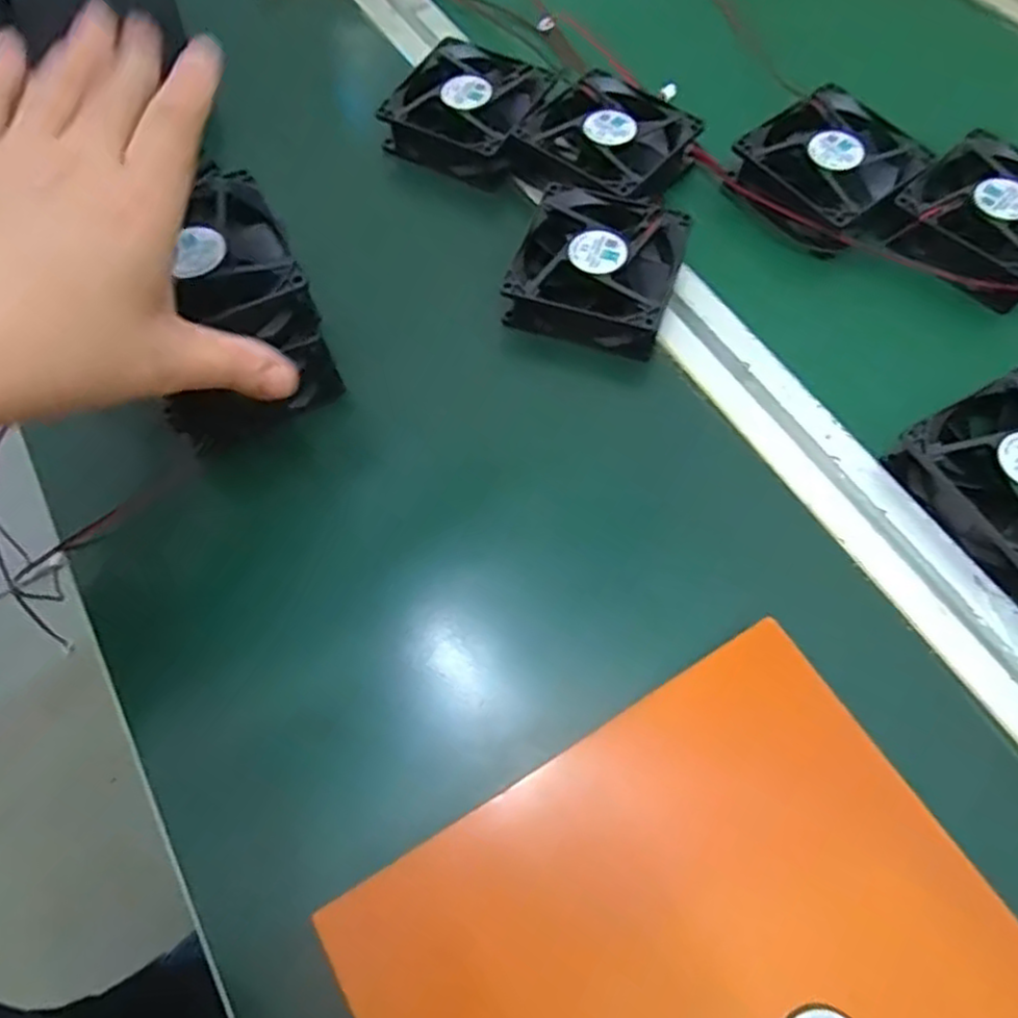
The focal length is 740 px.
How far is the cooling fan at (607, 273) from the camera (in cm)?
38.7
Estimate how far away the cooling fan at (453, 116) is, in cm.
44.1
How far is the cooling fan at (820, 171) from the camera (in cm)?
41.4
